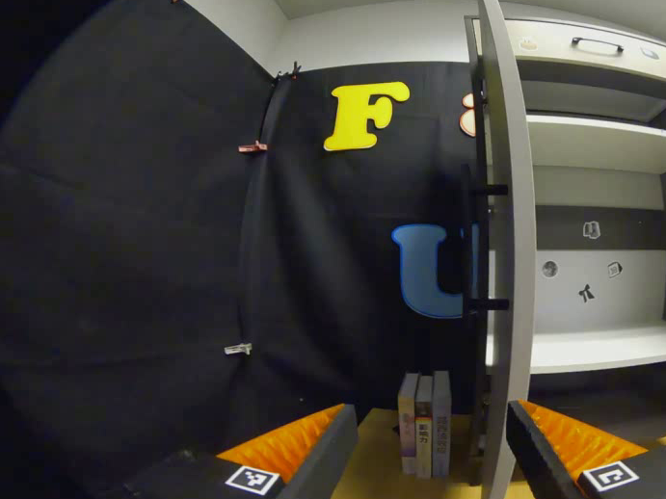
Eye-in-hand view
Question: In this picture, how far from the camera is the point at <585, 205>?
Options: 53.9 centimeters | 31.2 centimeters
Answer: 53.9 centimeters

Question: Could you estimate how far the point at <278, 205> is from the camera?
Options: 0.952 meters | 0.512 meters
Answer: 0.952 meters

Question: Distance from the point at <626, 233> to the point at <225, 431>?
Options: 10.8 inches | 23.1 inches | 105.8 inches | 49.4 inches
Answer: 49.4 inches

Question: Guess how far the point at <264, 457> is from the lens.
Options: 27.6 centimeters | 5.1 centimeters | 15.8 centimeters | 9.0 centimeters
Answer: 9.0 centimeters

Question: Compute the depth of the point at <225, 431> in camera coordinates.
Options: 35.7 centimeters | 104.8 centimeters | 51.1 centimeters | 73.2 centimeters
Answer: 73.2 centimeters

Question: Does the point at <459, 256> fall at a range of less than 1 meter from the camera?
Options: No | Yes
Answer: Yes

